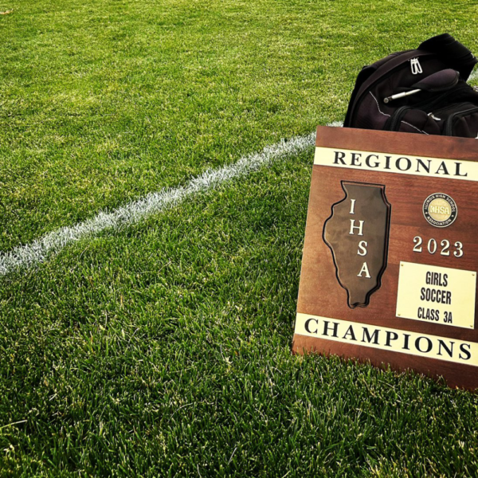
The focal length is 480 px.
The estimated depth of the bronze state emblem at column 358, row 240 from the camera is 31 in.
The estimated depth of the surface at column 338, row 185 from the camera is 32 in.
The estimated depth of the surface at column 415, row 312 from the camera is 30 in.
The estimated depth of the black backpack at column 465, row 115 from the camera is 34 in.
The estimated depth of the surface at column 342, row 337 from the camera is 31 in.
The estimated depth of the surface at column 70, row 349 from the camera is 32 in.
